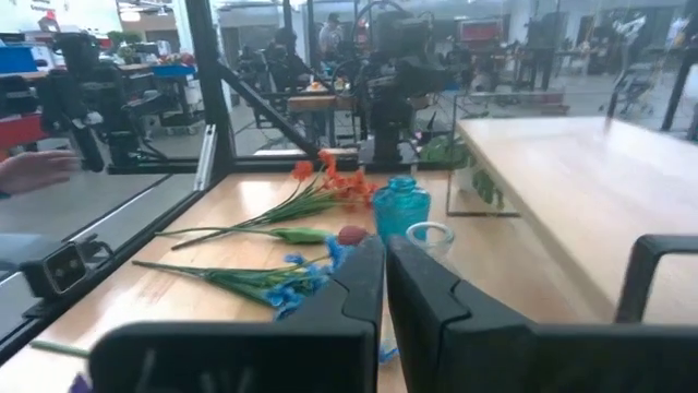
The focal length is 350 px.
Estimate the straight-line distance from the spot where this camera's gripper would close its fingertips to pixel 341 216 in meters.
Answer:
0.444

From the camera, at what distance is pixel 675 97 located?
330.4cm

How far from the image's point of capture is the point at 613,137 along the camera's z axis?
0.368m

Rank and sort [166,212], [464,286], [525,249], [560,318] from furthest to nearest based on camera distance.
[166,212]
[525,249]
[560,318]
[464,286]

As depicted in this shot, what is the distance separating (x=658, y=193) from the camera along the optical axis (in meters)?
0.221

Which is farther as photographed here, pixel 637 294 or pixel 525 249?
pixel 525 249

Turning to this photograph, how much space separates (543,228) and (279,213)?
0.407m

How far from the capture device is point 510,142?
0.364 metres

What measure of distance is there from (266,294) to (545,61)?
4.675 metres

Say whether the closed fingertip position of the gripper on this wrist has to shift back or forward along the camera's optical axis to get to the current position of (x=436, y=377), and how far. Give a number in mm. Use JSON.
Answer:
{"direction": "back", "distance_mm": 44}

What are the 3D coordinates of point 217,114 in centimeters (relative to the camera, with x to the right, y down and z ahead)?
(-26.9, -16.5, 73.1)

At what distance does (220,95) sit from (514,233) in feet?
1.954

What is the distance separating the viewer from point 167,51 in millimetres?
4438

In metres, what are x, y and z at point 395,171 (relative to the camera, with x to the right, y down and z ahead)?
(0.096, -0.045, 0.726)

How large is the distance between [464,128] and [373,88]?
0.663 ft

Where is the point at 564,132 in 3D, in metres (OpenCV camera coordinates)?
(0.242, -0.068, 0.394)

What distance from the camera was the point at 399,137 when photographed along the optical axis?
28.73 inches

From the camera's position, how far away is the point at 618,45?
12.050 ft

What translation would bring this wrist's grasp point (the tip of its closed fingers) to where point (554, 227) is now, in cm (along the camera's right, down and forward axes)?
(10.0, 0.0, 8.0)

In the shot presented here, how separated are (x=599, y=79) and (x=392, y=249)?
190.81 inches

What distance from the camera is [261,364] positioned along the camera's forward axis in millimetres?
34

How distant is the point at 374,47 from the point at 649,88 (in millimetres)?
4275

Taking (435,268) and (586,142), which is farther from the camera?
(586,142)

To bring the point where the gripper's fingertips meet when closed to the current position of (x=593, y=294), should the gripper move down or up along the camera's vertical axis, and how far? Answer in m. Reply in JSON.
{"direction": "down", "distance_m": 0.024}

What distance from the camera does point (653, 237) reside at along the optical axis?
11.7cm

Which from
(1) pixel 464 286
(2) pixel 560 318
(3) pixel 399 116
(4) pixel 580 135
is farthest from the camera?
(3) pixel 399 116

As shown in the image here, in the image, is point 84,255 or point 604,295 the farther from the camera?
point 84,255
